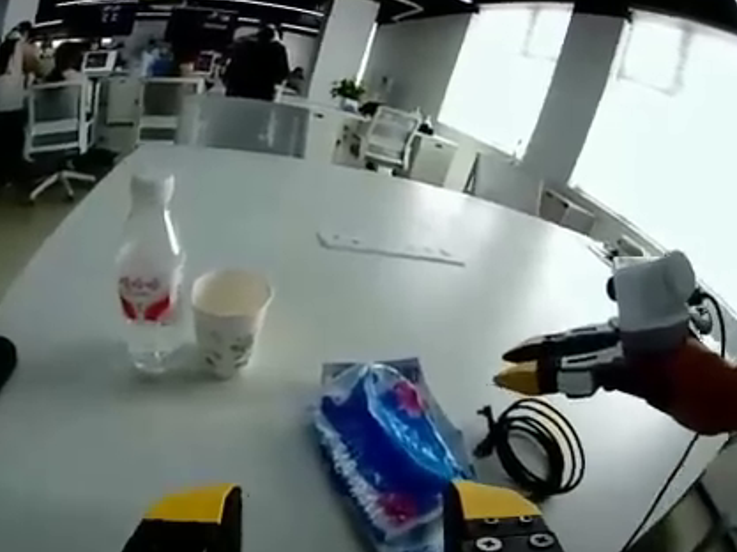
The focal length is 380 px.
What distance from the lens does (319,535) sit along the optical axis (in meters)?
0.211

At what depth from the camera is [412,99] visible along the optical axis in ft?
16.203

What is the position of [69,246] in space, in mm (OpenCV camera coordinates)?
(-416, -57, 402)

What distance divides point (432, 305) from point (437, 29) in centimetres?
544.0

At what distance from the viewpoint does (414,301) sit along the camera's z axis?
537 mm

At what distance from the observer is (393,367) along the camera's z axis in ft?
1.145

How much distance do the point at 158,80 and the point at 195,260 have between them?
7.918ft

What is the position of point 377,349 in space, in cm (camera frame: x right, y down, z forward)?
(1.0, 8.2, 41.4)

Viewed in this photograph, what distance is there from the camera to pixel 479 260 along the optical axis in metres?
0.774

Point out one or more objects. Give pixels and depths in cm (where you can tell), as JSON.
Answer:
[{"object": "blue pack", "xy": [380, 455], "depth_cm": 25.6}, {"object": "coiled cable", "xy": [538, 443]}]

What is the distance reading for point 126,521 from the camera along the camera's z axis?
0.551 ft

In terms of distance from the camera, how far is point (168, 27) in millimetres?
2390

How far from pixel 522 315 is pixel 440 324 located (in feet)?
0.667

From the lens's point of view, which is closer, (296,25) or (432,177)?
(432,177)

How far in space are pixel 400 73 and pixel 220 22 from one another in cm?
336.8

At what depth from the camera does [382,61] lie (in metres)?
5.801

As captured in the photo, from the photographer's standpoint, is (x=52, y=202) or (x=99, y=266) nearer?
(x=99, y=266)

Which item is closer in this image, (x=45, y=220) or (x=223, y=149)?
(x=223, y=149)
